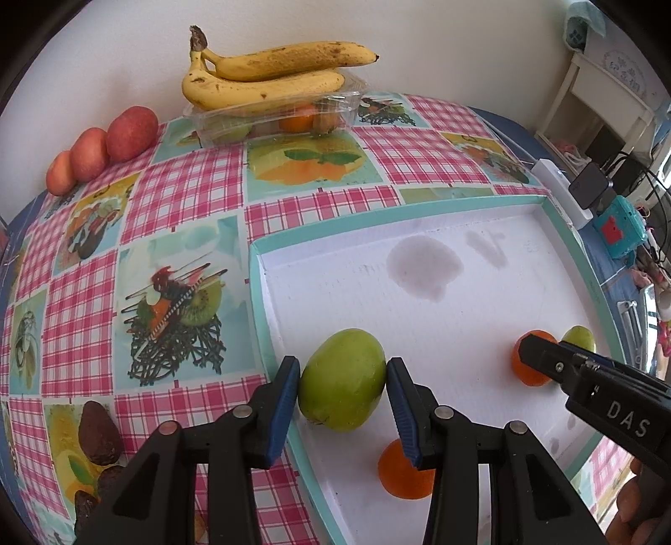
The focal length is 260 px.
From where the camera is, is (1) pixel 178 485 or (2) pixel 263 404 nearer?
(1) pixel 178 485

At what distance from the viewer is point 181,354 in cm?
14.0

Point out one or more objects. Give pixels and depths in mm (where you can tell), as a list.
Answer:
- glossy oilcloth tablecloth (188, 184): 193 mm
- crinkly clear plastic clamshell (276, 115)
- small orange (404, 471): 98 mm

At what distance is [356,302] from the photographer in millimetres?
161

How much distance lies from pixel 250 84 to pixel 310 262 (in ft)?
0.62

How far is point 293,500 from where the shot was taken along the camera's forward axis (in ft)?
0.36

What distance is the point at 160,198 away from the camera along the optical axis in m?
0.19

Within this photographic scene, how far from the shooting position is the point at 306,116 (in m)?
0.21

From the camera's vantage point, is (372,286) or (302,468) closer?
(302,468)

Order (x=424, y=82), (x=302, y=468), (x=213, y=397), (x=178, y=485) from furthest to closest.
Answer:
(x=424, y=82), (x=213, y=397), (x=302, y=468), (x=178, y=485)

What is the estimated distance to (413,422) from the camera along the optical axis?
73 mm

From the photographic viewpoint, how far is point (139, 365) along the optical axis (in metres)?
0.13

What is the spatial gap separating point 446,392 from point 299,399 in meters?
0.09

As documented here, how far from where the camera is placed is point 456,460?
0.05 meters

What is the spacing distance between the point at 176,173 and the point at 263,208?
0.12 metres

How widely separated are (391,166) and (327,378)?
0.653ft

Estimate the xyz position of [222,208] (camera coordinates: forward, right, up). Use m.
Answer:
(0.182, -0.094, 0.069)

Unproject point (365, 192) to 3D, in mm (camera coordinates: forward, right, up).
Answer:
(198, 21, 84)
